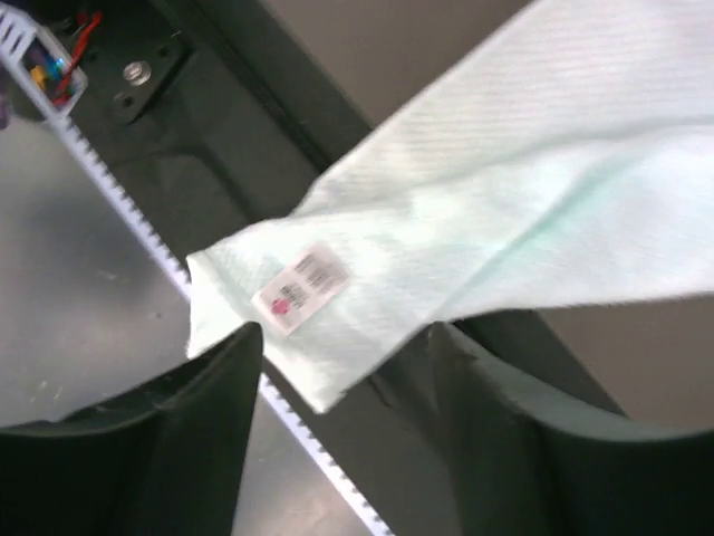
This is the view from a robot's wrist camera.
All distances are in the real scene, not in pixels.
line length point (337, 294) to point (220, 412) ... 15.6 centimeters
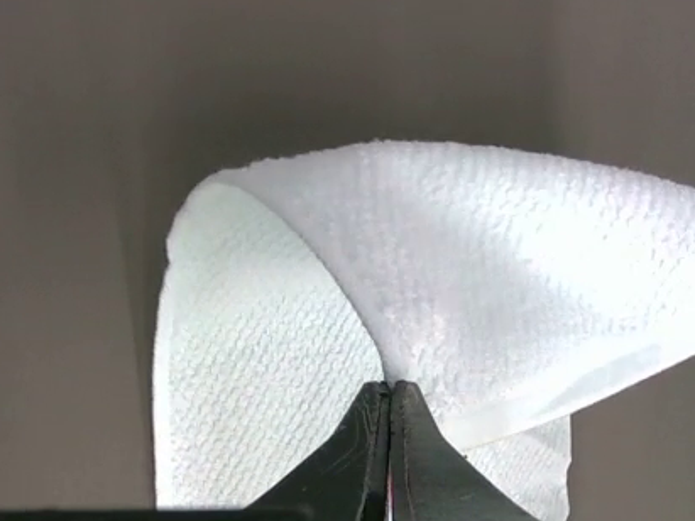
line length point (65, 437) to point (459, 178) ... 16.3 centimeters
